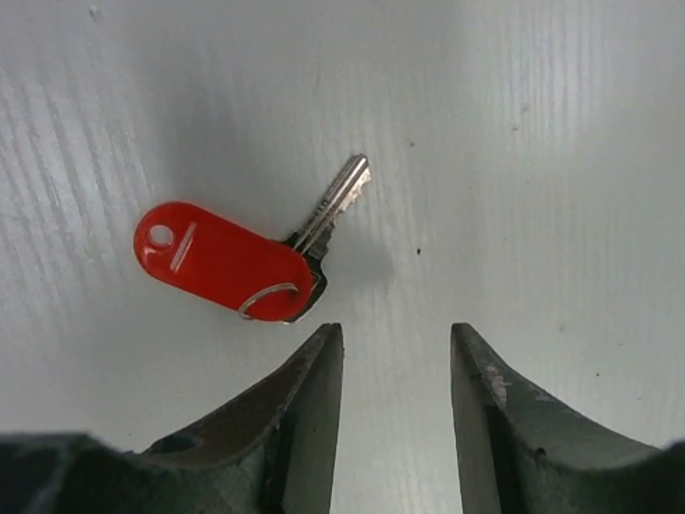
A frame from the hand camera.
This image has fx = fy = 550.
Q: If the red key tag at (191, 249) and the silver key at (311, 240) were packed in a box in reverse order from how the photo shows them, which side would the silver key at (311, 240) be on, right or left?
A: Left
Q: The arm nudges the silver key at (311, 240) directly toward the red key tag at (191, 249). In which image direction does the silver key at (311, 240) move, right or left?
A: Left
